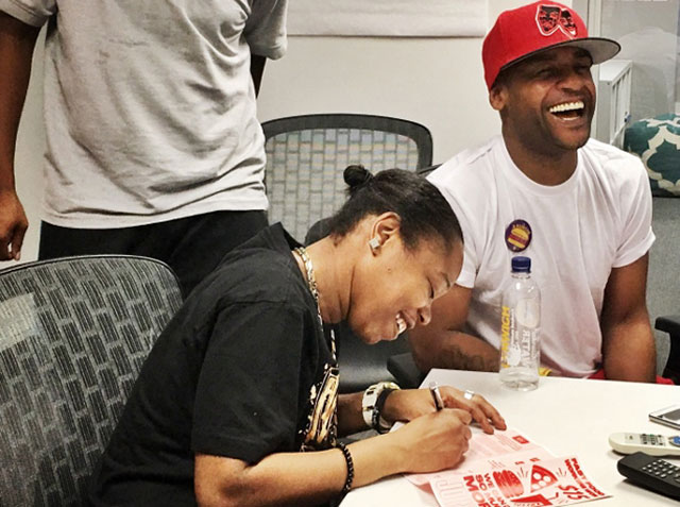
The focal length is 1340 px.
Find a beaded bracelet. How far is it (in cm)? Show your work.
Location: (349, 469)
Endpoints: (343, 443), (347, 492)
Apparent size = √((347 - 343)² + (492 - 443)²) = 49 px
Physical size ≈ 6.2 cm
Distance = focal length × physical size / apparent size = 1340 × 6.2 / 49 = 169.6 cm
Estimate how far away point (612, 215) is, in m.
2.37
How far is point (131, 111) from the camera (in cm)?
214.3
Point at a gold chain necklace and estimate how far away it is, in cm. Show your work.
Location: (315, 291)
Endpoints: (301, 247), (335, 359)
Apparent size = √((335 - 301)² + (359 - 247)²) = 117 px
Physical size ≈ 16.0 cm
Distance = focal length × physical size / apparent size = 1340 × 16.0 / 117 = 183.2 cm
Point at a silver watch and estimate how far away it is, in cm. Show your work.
Location: (374, 407)
Endpoints: (373, 428), (379, 382)
Apparent size = √((379 - 373)² + (428 - 382)²) = 46 px
Physical size ≈ 7.0 cm
Distance = focal length × physical size / apparent size = 1340 × 7.0 / 46 = 203.9 cm
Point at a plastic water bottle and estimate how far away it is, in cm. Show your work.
Location: (521, 328)
Endpoints: (520, 390), (521, 256)
Apparent size = √((521 - 520)² + (390 - 256)²) = 134 px
Physical size ≈ 21.6 cm
Distance = focal length × physical size / apparent size = 1340 × 21.6 / 134 = 216.0 cm
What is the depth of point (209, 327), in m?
1.69
